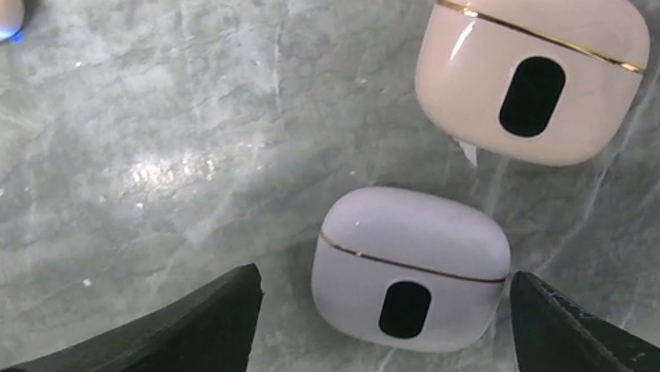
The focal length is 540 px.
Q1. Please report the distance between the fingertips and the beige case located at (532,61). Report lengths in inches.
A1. 3in

